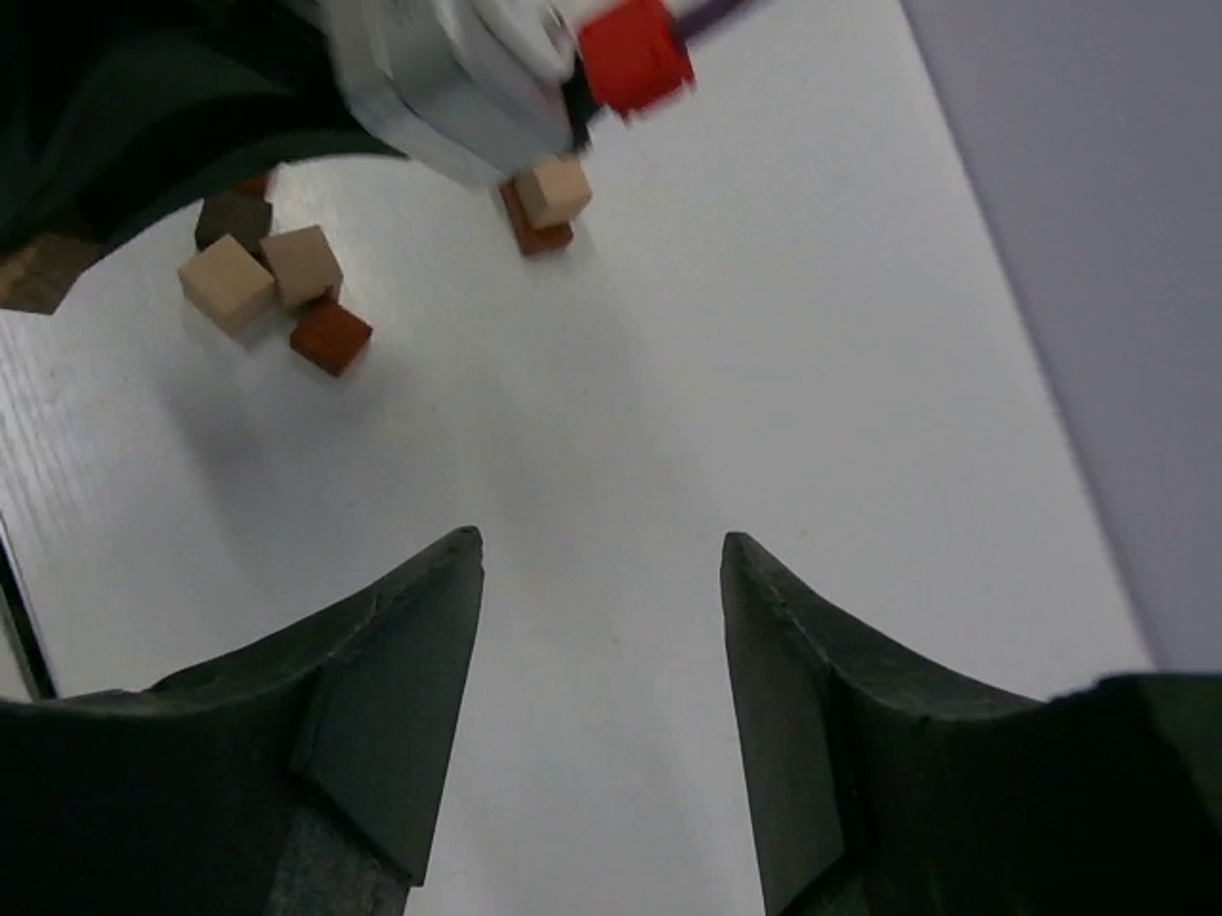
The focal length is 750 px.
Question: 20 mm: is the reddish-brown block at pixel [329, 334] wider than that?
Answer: yes

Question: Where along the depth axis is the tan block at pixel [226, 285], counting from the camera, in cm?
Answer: Maybe 34.6 cm.

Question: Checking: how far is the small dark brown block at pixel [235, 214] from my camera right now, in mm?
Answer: About 369 mm.

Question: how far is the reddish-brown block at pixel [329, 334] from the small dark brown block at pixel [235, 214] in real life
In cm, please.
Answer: My estimate is 7.4 cm.

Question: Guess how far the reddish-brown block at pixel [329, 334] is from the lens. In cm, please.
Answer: 37.7 cm from the camera.

